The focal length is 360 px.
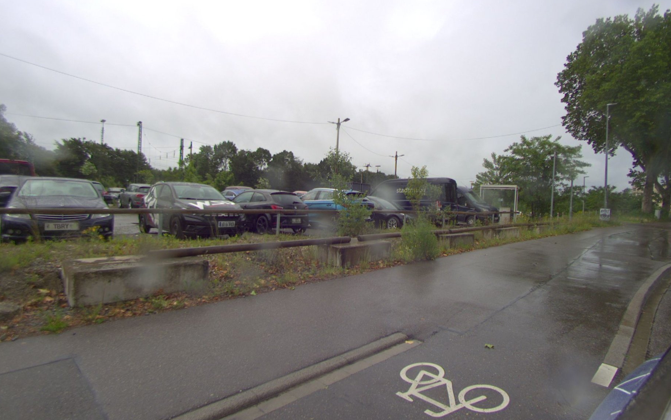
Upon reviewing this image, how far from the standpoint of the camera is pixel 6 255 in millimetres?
4650

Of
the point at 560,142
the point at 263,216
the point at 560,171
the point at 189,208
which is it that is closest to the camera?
the point at 189,208

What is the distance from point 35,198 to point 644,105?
157ft

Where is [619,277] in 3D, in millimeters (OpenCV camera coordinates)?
(5418, 1249, 6998)

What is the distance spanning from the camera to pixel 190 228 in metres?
8.45

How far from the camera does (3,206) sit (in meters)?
5.74

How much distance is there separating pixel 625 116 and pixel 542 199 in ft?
63.8

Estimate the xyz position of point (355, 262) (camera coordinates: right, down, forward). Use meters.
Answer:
(0.40, 1.02, 7.33)

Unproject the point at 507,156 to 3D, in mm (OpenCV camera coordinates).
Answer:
(13235, -3978, 28164)

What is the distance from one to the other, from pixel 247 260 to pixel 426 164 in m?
9.10

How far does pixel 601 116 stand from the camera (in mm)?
48063

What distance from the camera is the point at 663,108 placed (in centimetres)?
3686

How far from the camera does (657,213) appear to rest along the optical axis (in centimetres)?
4243

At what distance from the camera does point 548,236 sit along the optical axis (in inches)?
573

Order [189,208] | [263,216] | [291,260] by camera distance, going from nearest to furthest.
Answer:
1. [291,260]
2. [189,208]
3. [263,216]

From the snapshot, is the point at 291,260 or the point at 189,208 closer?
the point at 291,260

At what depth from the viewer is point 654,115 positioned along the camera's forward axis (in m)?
36.3

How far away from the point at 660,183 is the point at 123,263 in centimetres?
6786

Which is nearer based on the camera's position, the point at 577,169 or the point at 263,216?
the point at 263,216

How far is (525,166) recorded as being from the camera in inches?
1054

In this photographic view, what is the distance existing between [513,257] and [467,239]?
2027mm

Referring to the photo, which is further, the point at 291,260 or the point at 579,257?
the point at 579,257

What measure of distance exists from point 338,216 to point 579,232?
1309cm
